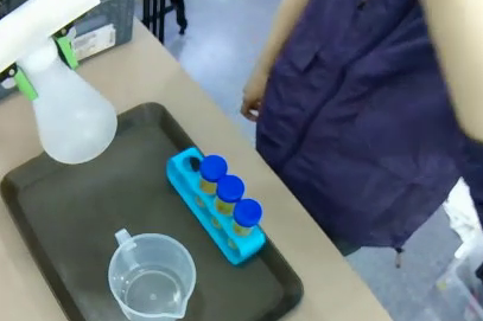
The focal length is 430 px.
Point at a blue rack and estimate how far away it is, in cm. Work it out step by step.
Position in the image: (237, 249)
Edge pixels: (175, 156), (252, 255)
Size in the image = √((252 - 175)² + (255 - 156)²) = 125 px
True size ≈ 17.4 cm
Distance from the camera = focal length × true size / size in the image = 430 × 17.4 / 125 = 59.9 cm
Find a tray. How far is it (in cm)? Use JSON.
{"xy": [69, 209], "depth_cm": 61.0}
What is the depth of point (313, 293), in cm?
59.7
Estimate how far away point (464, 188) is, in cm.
181.4
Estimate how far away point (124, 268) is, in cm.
51.5
